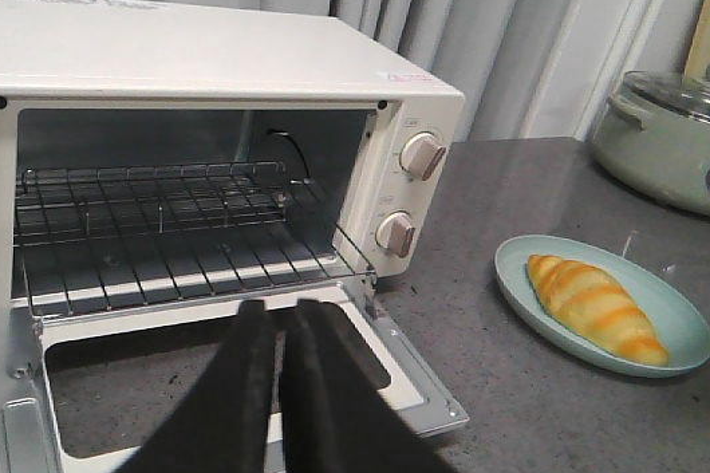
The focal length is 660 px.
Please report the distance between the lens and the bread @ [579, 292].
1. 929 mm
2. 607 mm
2. 607 mm
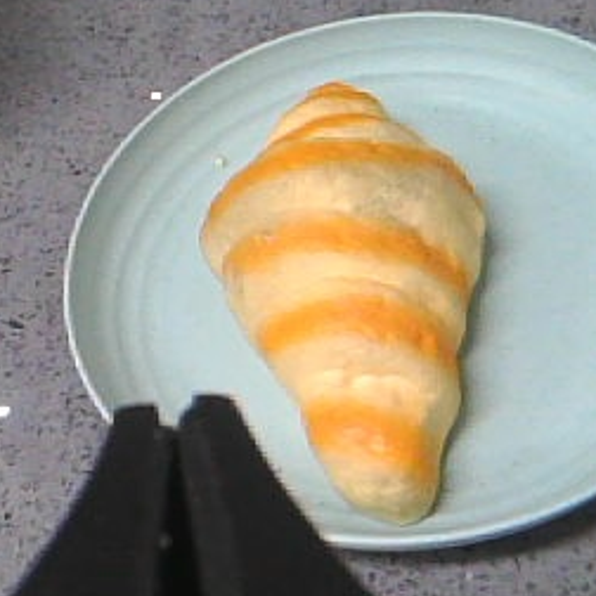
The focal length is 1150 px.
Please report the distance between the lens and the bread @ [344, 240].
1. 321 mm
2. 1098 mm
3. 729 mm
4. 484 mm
1. 321 mm
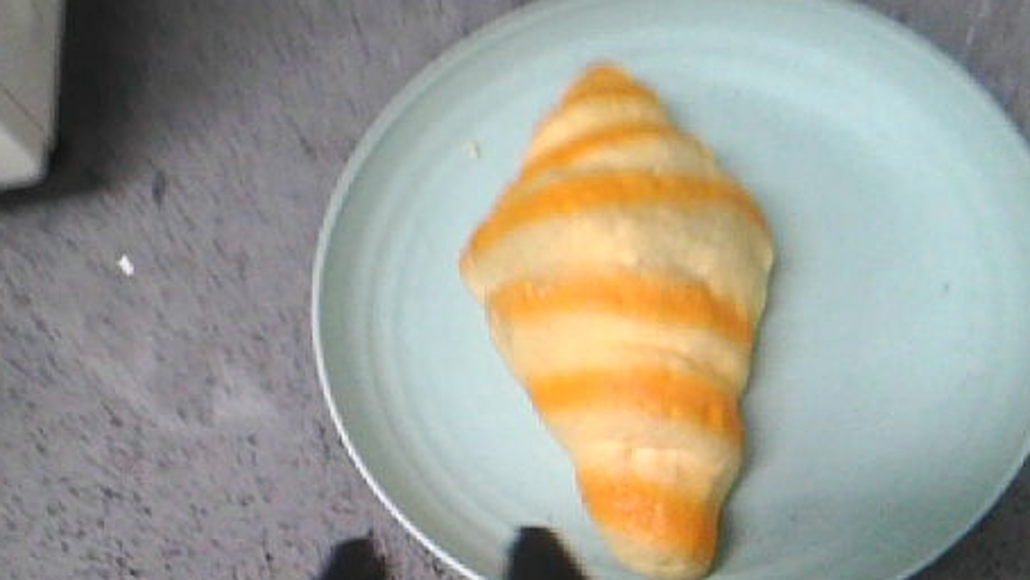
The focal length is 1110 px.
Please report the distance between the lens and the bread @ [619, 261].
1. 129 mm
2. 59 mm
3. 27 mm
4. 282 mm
4. 282 mm
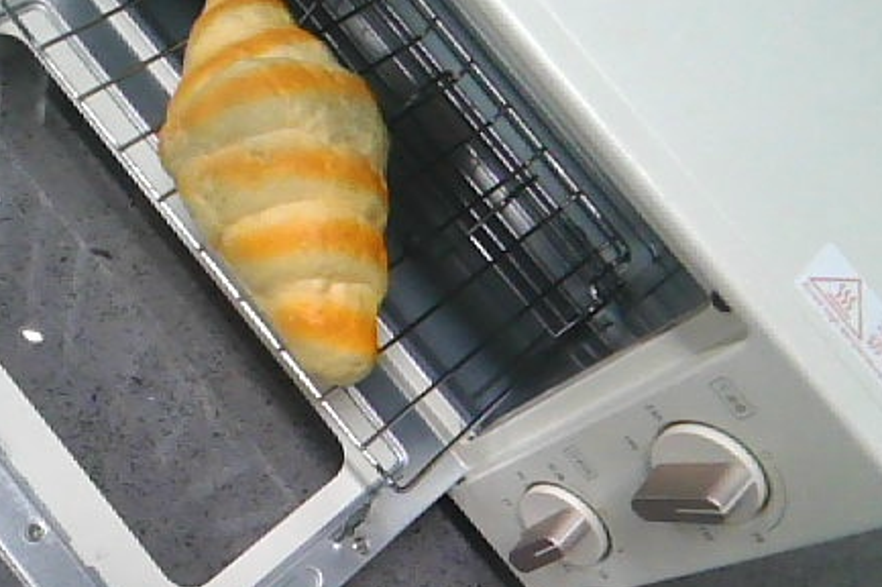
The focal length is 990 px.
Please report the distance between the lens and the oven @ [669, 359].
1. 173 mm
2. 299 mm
2. 299 mm
